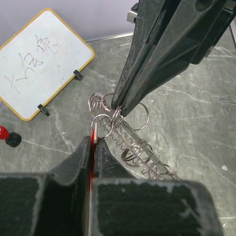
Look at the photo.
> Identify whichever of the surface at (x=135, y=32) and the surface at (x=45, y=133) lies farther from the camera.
The surface at (x=45, y=133)
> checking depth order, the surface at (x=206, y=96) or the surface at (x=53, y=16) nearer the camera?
The surface at (x=206, y=96)
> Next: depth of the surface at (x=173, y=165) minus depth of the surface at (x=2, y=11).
-220mm
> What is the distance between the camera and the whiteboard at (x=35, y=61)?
553mm
